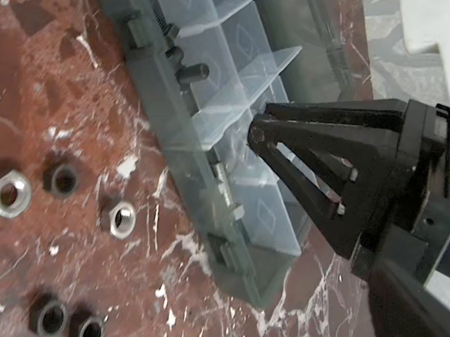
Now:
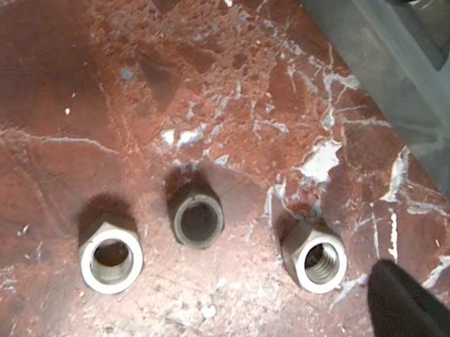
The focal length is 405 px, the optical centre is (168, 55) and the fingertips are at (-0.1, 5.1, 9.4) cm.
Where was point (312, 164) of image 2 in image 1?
[122, 166]
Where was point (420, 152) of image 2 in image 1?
[174, 171]
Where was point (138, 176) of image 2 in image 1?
[30, 151]
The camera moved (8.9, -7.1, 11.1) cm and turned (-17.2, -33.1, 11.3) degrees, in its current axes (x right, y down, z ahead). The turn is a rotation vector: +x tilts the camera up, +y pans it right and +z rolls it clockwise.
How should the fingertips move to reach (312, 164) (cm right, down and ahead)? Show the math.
In image 1: (122, 166)
Lens distortion: small
Without the rotation = (122, 166) rotated by (17.2, 33.1, -11.3) degrees = (381, 27)
Disparity in y = 27 - 164 = -137 px
Pixels from centre = 27 - 55 = -28 px
Depth = (focal length · move down - pixels from centre · move ahead) / disparity = (405 · (-7.1) - (-28) · 11.1) / (-137) = (-2875.5 - (-310.8)) / (-137) = -2564.7 / (-137) = 18.7 cm
Right of the camera ≈ 6.7 cm
Down from the camera ≈ 4.7 cm
From the fingertips = (right, down, depth) - fingertips = (6.7, 4.7, 18.7) - (-0.1, 5.1, 9.4) = (6.8, -0.4, 9.3) cm
If I closed now, would that point be between the fingertips? no
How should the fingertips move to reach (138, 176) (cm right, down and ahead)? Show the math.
In image 1: (30, 151)
Lens distortion: small
Without the rotation = (30, 151) rotated by (17.2, 33.1, -11.3) degrees = (280, 25)
Disparity in y = 25 - 176 = -151 px
Pixels from centre = 25 - 55 = -30 px
Depth = (focal length · move down - pixels from centre · move ahead) / disparity = (405 · (-7.1) - (-30) · 11.1) / (-151) = (-2875.5 - (-333)) / (-151) = -2542.5 / (-151) = 16.8 cm
Right of the camera ≈ -1.3 cm
Down from the camera ≈ 4.7 cm
From the fingertips = (right, down, depth) - fingertips = (-1.3, 4.7, 16.8) - (-0.1, 5.1, 9.4) = (-1.2, -0.4, 7.4) cm
If I closed now, would that point be between the fingertips? no
